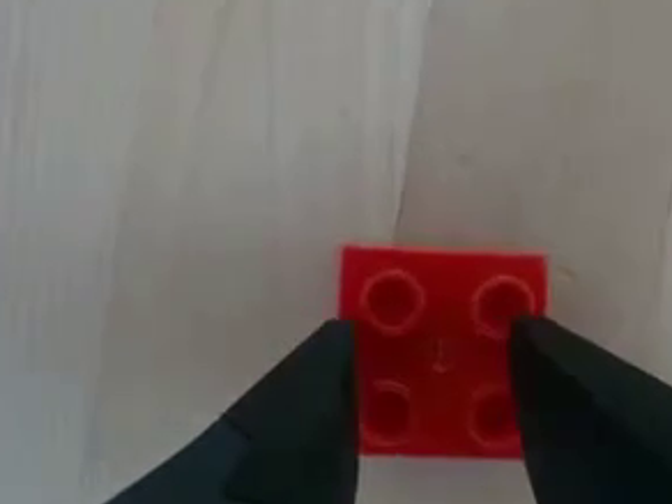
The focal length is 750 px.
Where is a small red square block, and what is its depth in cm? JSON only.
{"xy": [431, 304], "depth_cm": 11.4}
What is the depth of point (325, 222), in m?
0.127
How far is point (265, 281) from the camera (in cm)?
12.7
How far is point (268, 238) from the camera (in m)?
0.127
